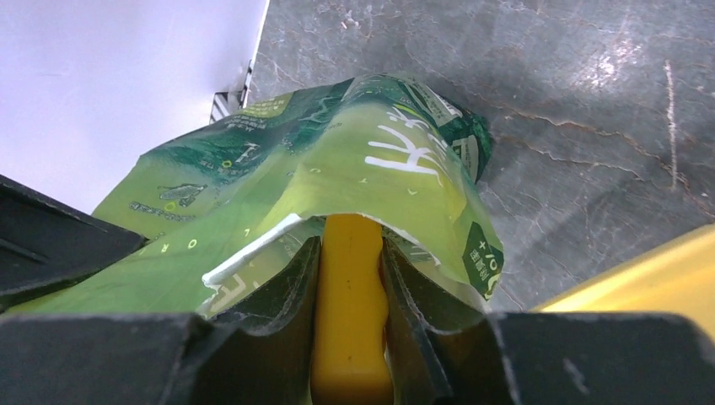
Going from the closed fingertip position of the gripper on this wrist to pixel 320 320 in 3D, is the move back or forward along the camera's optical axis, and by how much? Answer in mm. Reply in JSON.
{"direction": "back", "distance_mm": 50}

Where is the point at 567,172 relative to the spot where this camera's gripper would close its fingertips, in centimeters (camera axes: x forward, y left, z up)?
(8.5, -13.9, 3.8)

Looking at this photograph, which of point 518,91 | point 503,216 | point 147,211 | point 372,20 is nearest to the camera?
point 147,211

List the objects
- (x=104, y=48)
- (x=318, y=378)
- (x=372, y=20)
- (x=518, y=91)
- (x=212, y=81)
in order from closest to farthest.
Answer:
(x=318, y=378)
(x=518, y=91)
(x=372, y=20)
(x=104, y=48)
(x=212, y=81)

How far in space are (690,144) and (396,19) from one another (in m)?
0.22

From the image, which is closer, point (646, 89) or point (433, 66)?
point (646, 89)

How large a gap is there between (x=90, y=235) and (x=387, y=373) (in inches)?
5.76

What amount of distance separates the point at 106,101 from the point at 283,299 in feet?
1.73

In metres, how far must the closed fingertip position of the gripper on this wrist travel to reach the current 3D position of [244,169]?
0.07

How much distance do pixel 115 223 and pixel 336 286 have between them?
0.419ft

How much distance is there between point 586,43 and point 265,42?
13.94 inches

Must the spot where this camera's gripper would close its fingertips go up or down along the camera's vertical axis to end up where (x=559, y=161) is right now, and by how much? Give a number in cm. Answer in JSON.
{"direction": "up", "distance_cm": 4.5}

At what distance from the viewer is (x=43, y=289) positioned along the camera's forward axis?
144 mm

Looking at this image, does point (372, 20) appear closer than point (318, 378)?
No

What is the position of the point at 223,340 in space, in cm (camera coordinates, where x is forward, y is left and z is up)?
(4.0, 1.5, -1.5)

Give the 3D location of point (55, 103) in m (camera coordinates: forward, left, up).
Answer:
(0.442, 0.370, 0.123)

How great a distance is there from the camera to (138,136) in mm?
551

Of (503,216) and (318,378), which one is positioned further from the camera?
(503,216)

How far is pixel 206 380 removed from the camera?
3.8cm

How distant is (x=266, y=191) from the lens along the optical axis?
0.532 feet

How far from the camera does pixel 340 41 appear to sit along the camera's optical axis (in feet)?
1.15

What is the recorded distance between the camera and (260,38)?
17.68 inches

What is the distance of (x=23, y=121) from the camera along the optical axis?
438mm

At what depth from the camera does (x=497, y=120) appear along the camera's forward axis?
259 mm

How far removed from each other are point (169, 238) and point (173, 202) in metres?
0.03

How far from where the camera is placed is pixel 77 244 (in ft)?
0.51

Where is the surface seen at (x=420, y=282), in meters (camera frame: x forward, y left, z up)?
(0.096, -0.017, -0.021)
